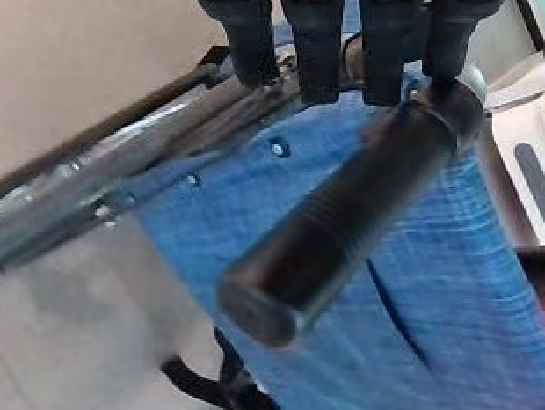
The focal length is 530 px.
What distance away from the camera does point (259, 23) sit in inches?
4.43

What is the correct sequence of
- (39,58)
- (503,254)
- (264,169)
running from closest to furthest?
1. (503,254)
2. (264,169)
3. (39,58)

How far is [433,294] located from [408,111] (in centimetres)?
17.1

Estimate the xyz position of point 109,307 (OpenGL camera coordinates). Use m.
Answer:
(-0.243, -0.151, -0.887)

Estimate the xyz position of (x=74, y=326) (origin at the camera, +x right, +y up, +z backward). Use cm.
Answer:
(-28.0, -17.1, -85.2)

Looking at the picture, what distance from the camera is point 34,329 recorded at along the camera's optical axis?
0.820 meters

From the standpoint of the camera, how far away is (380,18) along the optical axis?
101 millimetres

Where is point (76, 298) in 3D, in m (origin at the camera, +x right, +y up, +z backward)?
(-0.282, -0.132, -0.859)

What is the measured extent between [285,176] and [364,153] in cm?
21.1

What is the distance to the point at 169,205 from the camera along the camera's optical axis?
50.3 centimetres

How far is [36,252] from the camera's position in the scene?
0.451m

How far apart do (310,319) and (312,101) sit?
59 mm

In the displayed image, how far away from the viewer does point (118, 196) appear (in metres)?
0.437

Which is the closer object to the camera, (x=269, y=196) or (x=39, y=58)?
(x=269, y=196)

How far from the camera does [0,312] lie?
0.798 meters

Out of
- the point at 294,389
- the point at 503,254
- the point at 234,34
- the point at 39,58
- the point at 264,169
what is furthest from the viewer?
the point at 39,58

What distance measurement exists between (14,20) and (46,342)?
0.462 m

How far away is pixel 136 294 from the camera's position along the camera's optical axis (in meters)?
0.916

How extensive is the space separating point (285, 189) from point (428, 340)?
13.8 centimetres

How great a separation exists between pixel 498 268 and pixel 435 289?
51mm

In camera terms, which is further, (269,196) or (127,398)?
(127,398)

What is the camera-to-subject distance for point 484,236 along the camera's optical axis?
0.250 m
